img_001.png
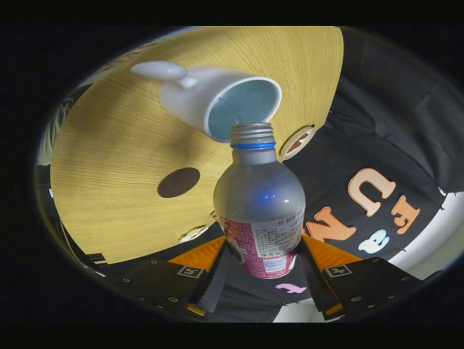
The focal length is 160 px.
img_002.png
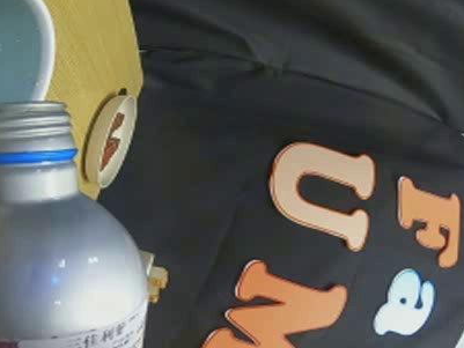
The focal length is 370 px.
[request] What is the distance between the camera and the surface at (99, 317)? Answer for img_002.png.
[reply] about 8.5 cm
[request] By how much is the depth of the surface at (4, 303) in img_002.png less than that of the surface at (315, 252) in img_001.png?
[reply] 2.2 cm
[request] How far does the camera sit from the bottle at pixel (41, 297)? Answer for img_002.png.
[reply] about 7.5 cm
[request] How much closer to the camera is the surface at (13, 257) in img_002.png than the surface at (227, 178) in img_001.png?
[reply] 2.8 cm
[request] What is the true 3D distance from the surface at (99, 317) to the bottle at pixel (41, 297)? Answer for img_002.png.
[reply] about 1.7 cm
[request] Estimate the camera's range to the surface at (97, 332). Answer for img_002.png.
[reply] about 8.5 cm
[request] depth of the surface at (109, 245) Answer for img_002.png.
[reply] about 9.3 cm
